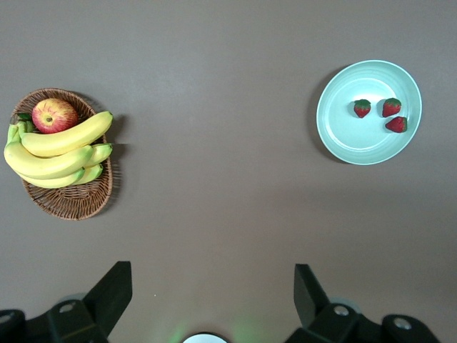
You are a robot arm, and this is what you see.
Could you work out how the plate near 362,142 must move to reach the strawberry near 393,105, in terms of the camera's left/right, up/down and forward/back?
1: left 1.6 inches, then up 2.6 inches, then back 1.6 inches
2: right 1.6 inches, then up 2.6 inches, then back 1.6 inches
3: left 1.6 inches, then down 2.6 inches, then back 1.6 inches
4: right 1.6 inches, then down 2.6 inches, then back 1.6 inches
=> 2
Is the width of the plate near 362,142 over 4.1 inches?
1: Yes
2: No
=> 1
